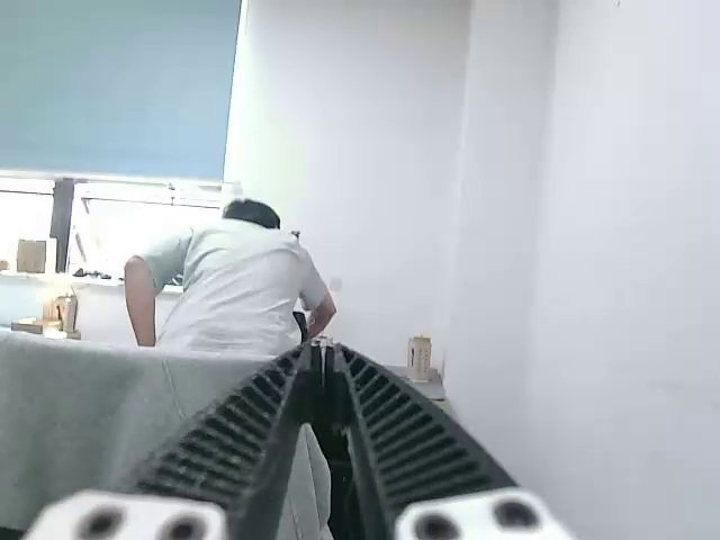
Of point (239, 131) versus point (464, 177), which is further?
point (239, 131)

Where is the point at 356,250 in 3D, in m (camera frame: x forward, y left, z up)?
(2.222, 0.072, 0.088)

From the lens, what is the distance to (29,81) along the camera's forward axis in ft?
7.800

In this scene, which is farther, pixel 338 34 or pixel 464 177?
pixel 338 34

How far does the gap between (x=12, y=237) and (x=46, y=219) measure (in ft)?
0.634

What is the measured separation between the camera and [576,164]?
4.619ft

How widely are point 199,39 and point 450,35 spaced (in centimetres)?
111.7

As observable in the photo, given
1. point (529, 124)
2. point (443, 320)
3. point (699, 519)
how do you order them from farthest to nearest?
point (443, 320) → point (529, 124) → point (699, 519)

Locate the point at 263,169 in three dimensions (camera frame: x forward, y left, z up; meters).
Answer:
(2.264, 0.484, 0.451)

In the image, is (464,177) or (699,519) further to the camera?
(464,177)

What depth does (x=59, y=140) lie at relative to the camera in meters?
2.371

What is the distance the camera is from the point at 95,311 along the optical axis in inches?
93.44

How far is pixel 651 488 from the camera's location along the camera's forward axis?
3.246 ft

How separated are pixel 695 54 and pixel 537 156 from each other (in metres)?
0.712

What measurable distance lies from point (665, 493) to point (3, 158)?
113.18 inches

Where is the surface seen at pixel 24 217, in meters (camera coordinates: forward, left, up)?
(2.459, 1.684, 0.255)

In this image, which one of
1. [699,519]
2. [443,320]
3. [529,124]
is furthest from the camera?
[443,320]

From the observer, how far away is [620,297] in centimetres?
114.9

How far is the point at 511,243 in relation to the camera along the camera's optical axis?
1.756 meters

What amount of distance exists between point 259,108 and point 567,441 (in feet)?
5.932

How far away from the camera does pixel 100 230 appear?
8.073 ft

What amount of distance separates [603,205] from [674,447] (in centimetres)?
58.0

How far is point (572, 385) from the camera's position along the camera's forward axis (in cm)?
132.9
